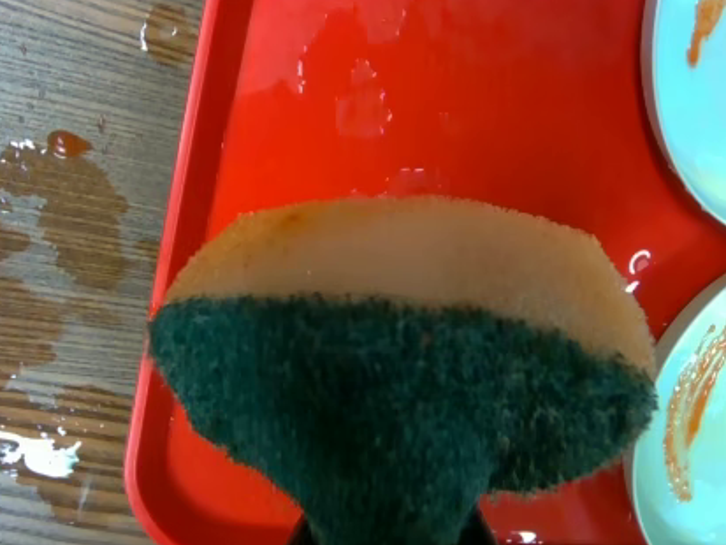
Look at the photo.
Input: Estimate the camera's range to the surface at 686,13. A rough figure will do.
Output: 8 in
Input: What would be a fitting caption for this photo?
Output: Cleaning up after a messy meal
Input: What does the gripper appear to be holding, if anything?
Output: It is holding a two-tone sponge with a dark green scouring side.
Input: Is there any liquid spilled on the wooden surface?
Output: Yes, there is.
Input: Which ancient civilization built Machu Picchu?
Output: The Inca
